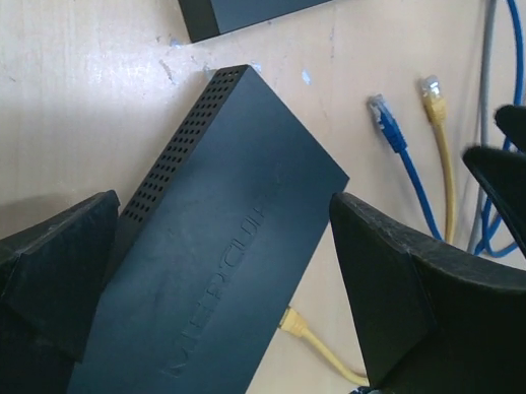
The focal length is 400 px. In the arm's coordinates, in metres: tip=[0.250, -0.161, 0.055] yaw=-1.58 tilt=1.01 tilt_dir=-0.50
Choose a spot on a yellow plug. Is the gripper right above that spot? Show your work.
Yellow plug: pixel (293, 323)
Going straight down, the gripper lands at: (192, 192)
Error right in the picture ~ 0.076 m
Error up in the picture ~ -0.085 m
Picture right, in the arm's axes = (cos(yaw), sin(yaw)) = (cos(-1.58), sin(-1.58)) = (-0.009, -1.000)
Picture up, in the arm's axes = (-sin(yaw), cos(yaw)) = (1.000, -0.009)
Move = error right * picture right + error up * picture up = 0.076 * (-0.009, -1.000) + (-0.085) * (1.000, -0.009) = (-0.086, -0.075) m
Target = tip + move = (0.250, -0.161) + (-0.086, -0.075) = (0.164, -0.236) m
Length of the move = sqrt((-0.086)**2 + (-0.075)**2) = 0.114 m
Lined up (within 0.02 m)? 0.114 >= 0.02, so no
